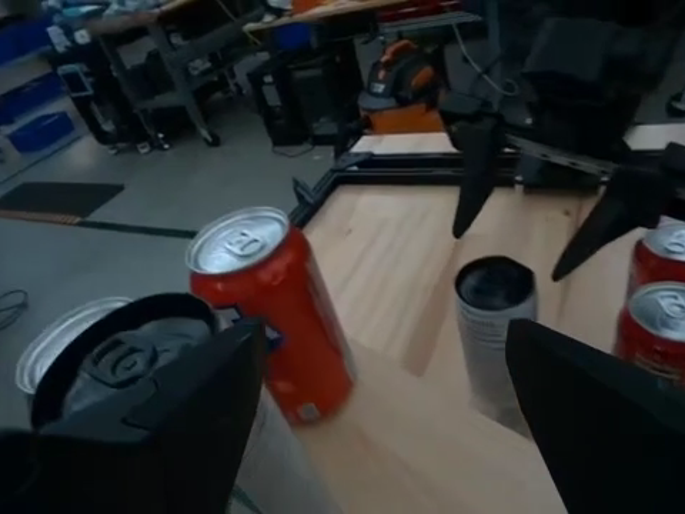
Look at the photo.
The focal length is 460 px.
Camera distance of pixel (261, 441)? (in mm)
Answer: 136 mm
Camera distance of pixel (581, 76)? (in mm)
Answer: 251 mm
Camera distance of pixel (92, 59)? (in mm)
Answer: 3468 mm
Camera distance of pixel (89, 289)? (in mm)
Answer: 2387 mm
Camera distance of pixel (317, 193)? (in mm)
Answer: 782 mm
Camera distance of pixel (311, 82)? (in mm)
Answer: 2784 mm
